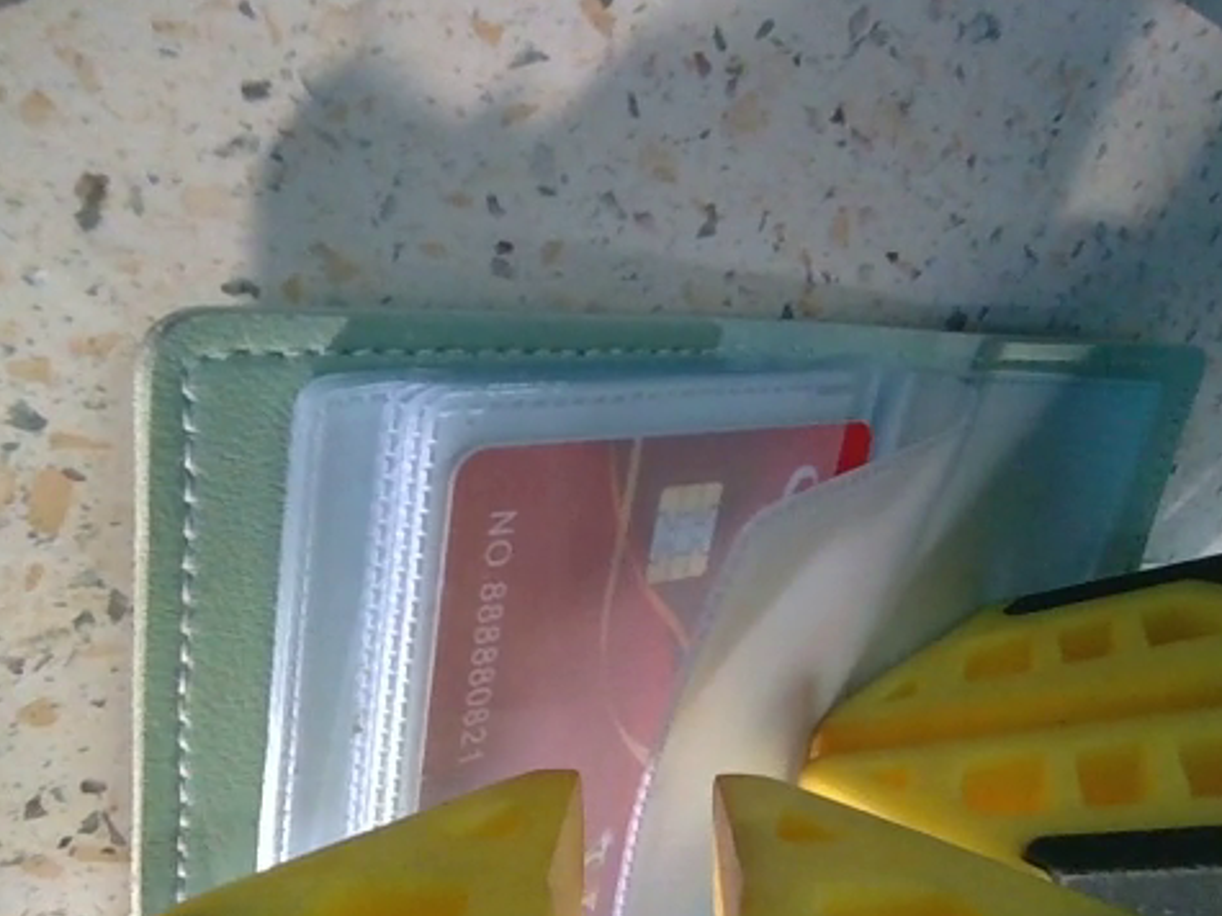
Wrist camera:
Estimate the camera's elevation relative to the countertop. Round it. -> It's 9 cm up.
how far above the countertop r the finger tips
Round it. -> The drop is 3 cm.
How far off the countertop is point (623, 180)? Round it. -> It's 0 cm up.
